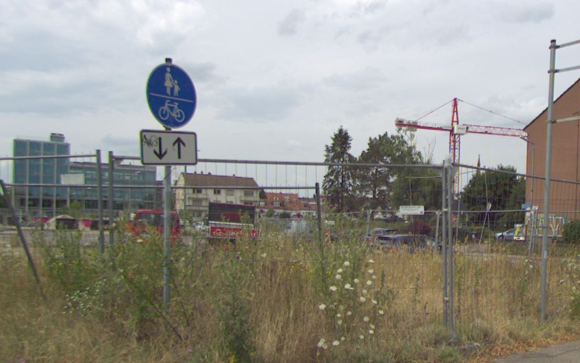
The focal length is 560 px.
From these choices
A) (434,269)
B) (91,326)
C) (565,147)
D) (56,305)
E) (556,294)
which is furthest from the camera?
(565,147)

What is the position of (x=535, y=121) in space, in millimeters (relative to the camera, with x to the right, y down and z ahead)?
(19574, -4681, 42952)

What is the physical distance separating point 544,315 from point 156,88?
5.15m

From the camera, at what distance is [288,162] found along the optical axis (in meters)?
5.84

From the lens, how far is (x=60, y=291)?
22.8 ft

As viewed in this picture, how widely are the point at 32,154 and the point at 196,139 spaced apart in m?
1.77

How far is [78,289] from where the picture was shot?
600 cm

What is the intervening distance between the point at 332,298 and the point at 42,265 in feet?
11.5

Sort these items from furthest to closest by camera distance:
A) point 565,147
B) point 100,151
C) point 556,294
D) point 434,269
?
point 565,147, point 434,269, point 556,294, point 100,151

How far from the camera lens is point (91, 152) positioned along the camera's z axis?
236 inches

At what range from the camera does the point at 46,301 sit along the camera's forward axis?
6.50m

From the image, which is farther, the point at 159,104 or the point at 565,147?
the point at 565,147

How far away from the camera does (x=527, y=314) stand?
6659mm

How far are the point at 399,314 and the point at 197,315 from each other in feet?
7.82

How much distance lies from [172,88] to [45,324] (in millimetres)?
2613

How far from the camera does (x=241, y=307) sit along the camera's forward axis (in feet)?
17.8

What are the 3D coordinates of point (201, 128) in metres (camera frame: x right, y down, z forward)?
(-0.86, -0.49, 5.87)

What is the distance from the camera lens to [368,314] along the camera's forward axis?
627 centimetres

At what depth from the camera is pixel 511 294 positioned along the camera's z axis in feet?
23.4

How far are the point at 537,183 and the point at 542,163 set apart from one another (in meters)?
1.55

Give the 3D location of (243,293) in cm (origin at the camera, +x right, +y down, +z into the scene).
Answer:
(-44, 106, 557)

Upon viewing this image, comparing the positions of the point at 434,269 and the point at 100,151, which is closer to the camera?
the point at 100,151

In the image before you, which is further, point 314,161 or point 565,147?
point 565,147
